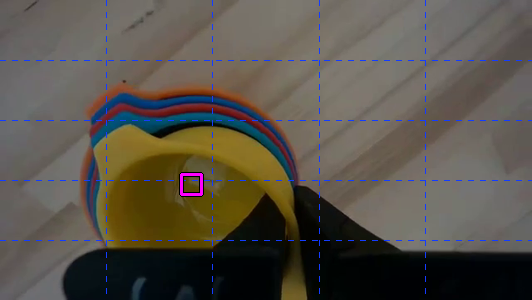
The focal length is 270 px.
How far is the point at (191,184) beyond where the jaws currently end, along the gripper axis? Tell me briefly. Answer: Approx. 2 cm.
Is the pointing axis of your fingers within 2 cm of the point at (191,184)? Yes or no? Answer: No.
